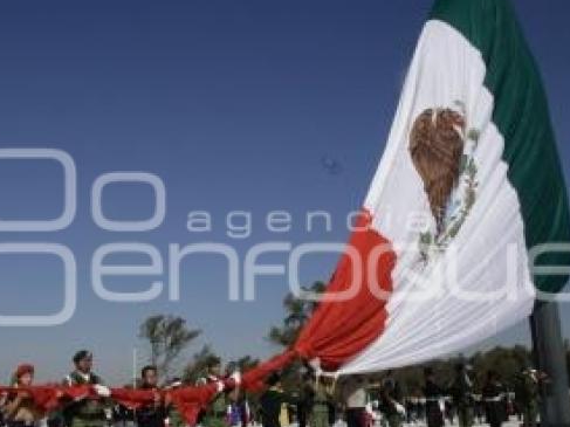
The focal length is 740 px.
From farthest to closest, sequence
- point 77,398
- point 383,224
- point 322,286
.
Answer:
point 322,286 > point 383,224 > point 77,398

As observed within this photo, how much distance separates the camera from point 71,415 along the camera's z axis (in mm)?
8882

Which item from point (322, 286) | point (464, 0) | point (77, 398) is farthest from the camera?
point (322, 286)

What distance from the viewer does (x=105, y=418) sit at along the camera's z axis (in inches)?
369

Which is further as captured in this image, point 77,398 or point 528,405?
point 528,405

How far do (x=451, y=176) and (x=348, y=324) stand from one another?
2.95 meters

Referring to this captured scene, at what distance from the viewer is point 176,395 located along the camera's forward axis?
982cm

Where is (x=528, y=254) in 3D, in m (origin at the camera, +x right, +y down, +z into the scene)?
(3.67, 0.63, 11.53)

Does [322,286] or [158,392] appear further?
[322,286]

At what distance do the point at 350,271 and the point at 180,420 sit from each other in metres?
8.16

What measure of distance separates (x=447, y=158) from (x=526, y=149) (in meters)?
1.77

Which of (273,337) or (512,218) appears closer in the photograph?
(512,218)

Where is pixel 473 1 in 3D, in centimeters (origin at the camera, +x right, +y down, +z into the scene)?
(314, -355, 1284)

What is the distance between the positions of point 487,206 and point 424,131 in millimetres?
1455

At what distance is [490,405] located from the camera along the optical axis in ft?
50.8

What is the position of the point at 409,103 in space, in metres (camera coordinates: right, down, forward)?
(1.91, -1.71, 11.74)

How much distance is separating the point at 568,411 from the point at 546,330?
6.75ft

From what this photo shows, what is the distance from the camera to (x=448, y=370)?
7629 cm

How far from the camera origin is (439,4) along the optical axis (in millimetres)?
12762

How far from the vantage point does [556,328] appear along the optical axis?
51.8 feet

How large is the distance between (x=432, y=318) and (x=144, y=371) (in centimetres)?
397

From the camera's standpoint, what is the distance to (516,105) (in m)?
12.4

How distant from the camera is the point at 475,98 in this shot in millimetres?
11905
